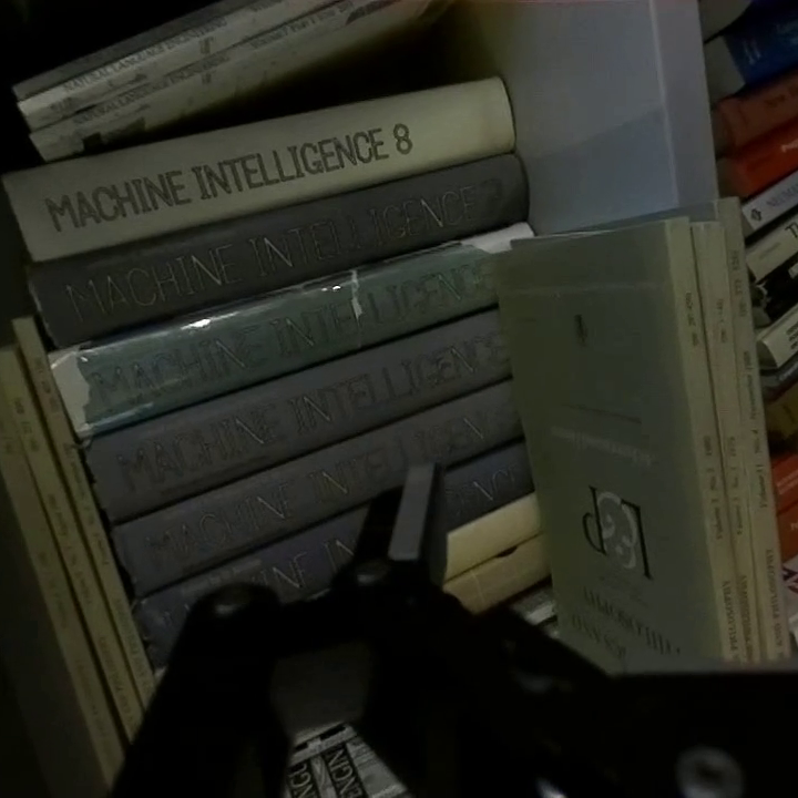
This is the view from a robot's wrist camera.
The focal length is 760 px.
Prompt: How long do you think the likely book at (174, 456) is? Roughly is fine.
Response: 22 cm

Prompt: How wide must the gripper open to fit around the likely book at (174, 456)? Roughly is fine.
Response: 4 cm

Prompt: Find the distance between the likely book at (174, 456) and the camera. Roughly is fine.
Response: 37 cm

